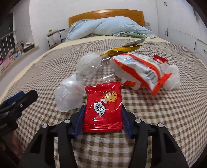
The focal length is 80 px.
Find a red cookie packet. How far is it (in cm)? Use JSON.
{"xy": [103, 108], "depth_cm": 11.0}
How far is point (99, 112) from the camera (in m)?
0.11
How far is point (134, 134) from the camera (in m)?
0.06
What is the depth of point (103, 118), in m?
0.10
